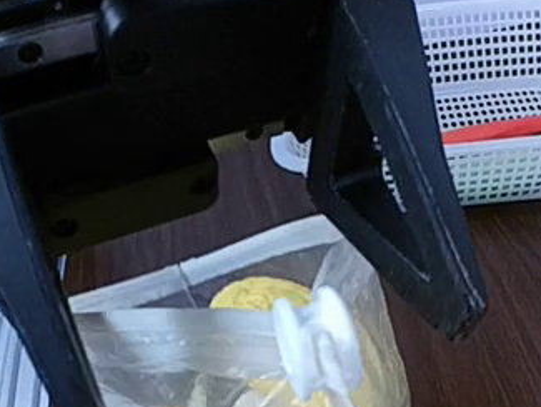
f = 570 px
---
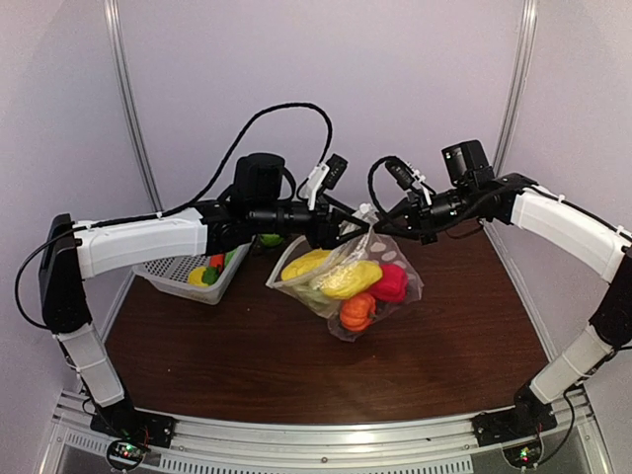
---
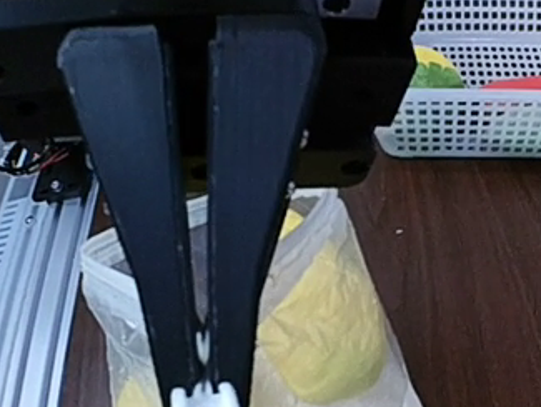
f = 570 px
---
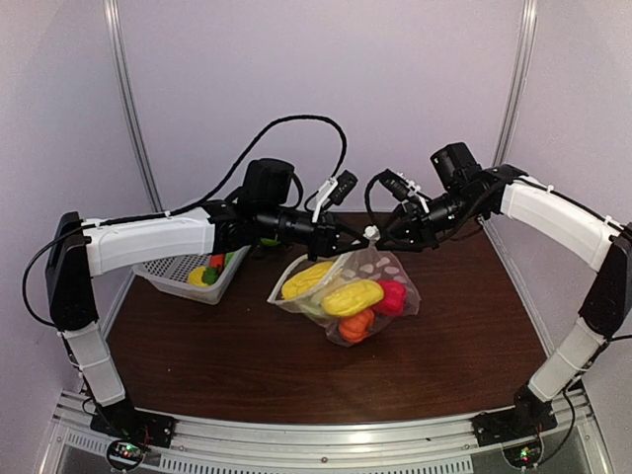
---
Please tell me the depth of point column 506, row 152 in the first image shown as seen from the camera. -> 0.431 m
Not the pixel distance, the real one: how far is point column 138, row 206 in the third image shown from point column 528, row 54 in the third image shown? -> 0.599 m
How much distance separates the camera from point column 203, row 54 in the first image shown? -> 0.123 m
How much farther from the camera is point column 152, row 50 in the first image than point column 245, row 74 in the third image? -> 0.022 m
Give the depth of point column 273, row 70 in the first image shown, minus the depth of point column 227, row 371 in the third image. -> 0.047 m
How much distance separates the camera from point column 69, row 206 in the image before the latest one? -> 0.571 m
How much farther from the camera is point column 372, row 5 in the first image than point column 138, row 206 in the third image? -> 0.029 m
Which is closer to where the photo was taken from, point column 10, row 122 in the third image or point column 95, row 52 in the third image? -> point column 95, row 52 in the third image
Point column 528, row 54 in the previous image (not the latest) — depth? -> 0.575 m
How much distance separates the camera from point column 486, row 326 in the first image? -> 0.422 m
